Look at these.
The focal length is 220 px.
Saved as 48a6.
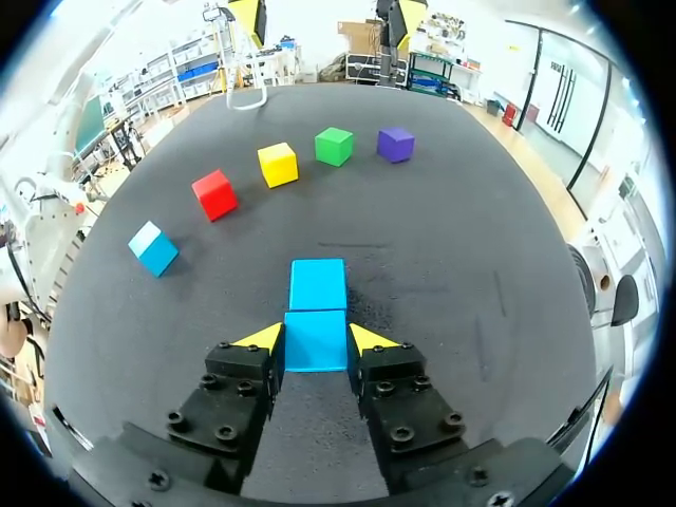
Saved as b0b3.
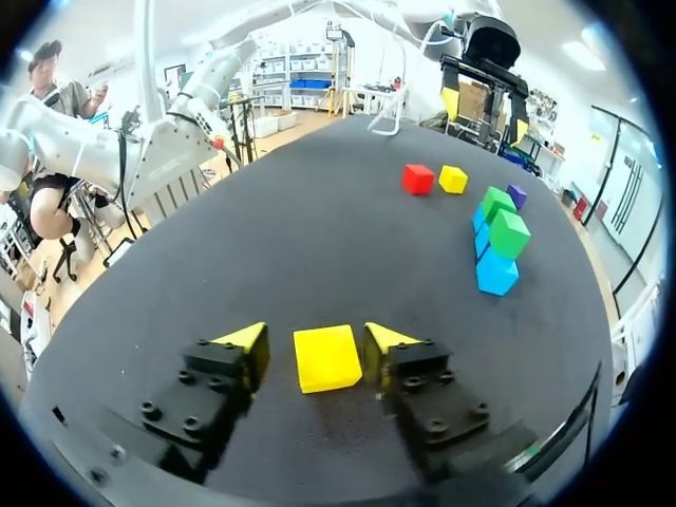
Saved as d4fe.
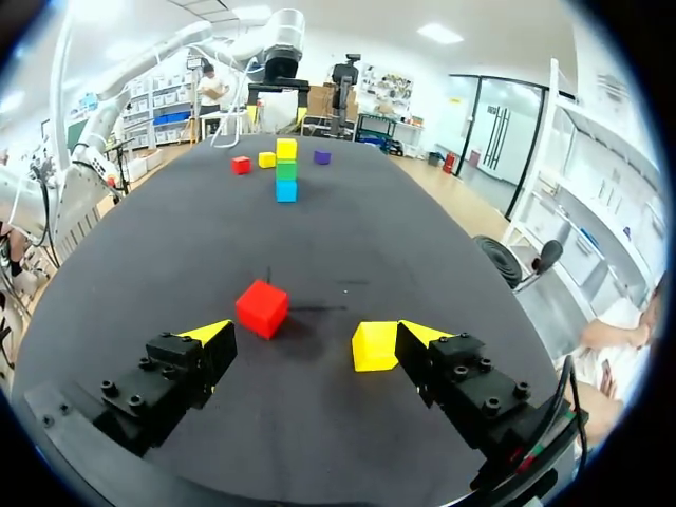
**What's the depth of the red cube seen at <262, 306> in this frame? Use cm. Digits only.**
15.5

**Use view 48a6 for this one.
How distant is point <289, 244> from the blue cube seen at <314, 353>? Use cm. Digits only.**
9.6

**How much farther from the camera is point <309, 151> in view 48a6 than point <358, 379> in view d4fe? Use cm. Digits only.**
10.5

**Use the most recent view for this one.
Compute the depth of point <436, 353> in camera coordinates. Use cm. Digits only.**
6.7

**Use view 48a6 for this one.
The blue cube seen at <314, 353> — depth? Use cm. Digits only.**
9.2

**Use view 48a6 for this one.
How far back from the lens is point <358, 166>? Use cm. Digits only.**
23.0

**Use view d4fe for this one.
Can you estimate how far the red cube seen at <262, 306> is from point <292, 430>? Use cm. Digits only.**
9.3

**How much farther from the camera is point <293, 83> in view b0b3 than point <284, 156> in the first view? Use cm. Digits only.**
357.9

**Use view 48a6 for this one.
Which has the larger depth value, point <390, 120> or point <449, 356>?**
point <390, 120>

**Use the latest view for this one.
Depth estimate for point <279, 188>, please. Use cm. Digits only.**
33.5

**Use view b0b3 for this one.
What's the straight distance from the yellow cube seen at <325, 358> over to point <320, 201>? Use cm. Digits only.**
18.3

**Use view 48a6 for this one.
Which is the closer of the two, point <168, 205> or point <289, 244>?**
point <289, 244>

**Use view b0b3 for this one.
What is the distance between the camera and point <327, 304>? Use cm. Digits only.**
15.5

